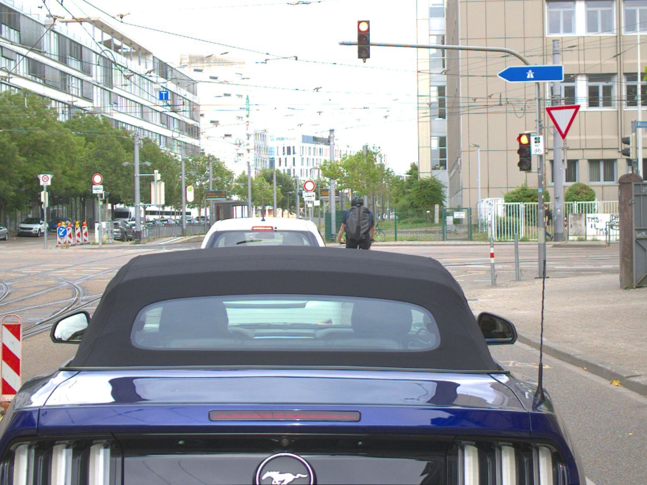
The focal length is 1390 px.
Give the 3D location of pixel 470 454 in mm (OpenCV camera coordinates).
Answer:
(394, 563, 3707)

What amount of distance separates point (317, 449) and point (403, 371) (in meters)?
0.85

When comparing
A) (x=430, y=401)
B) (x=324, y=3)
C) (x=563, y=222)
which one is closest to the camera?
(x=430, y=401)

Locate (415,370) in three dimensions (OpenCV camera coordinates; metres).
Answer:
(0.28, 0.39, 4.23)

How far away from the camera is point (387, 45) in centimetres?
2960

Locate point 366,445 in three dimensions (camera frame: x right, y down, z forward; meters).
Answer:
(0.11, 0.52, 3.57)

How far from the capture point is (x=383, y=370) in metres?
4.25

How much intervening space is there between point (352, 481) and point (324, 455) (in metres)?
0.20

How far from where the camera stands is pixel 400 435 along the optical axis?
143 inches

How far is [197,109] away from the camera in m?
51.0

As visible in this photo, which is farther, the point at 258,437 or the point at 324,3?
the point at 324,3

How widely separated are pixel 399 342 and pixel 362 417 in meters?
1.45

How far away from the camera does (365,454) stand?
11.6 feet

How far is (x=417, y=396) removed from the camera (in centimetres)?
410

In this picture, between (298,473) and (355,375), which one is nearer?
(298,473)

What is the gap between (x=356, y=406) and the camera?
3.94m

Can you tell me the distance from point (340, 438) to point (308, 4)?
79.6 feet

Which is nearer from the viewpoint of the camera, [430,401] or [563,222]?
[430,401]

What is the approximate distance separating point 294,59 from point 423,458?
3048 cm

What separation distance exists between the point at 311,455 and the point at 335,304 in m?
1.12

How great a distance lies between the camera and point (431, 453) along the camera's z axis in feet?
11.7

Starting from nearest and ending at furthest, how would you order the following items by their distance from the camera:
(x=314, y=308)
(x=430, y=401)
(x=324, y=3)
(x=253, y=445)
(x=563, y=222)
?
1. (x=253, y=445)
2. (x=430, y=401)
3. (x=314, y=308)
4. (x=324, y=3)
5. (x=563, y=222)

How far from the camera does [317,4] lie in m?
27.4
